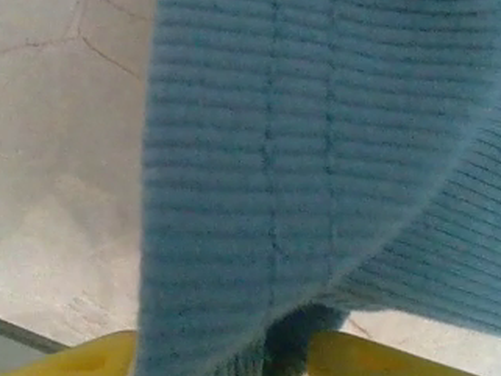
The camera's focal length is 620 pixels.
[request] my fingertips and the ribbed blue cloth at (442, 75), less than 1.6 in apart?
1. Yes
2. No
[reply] 2.
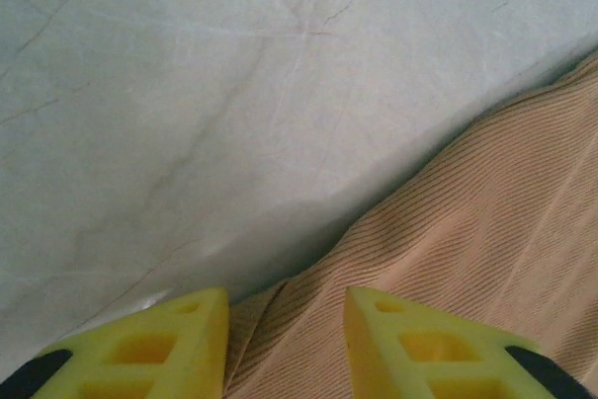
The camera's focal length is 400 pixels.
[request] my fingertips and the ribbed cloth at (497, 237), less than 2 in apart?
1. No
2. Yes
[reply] 1.
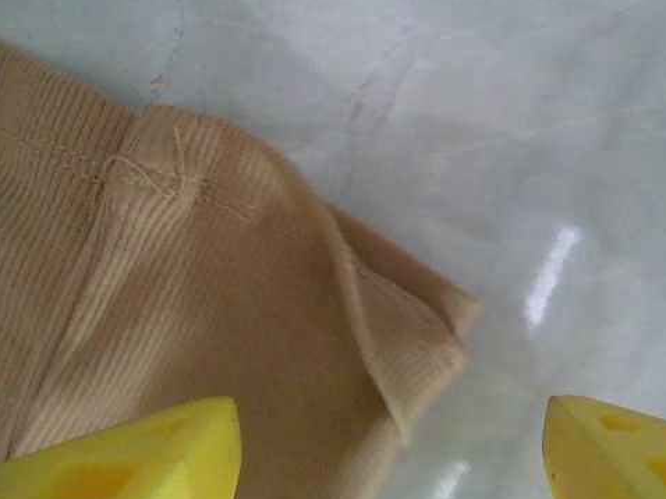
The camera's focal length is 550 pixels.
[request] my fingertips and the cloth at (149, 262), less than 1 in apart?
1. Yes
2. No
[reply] 2.
